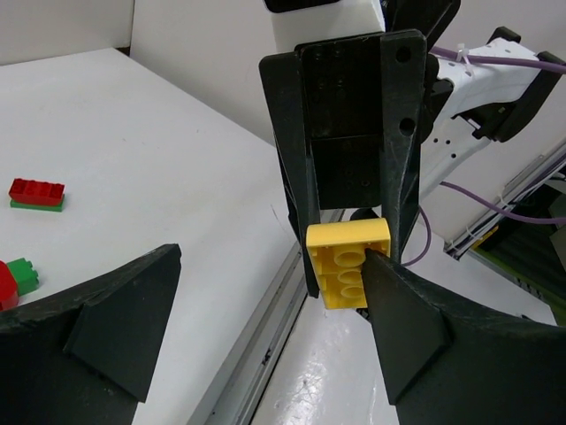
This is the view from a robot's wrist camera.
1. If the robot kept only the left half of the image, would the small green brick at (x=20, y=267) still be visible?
yes
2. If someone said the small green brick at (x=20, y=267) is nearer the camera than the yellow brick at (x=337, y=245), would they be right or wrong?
wrong
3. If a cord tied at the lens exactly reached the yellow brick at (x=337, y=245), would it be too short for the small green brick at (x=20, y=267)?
yes
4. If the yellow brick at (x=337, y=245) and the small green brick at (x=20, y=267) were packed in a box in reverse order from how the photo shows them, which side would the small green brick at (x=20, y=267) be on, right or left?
right
